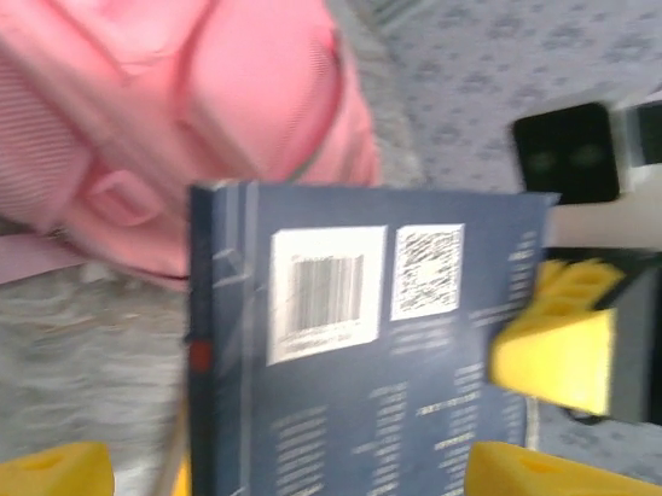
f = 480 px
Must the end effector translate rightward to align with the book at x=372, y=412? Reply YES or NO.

YES

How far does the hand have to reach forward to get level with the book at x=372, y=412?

Close to 3.2 centimetres.

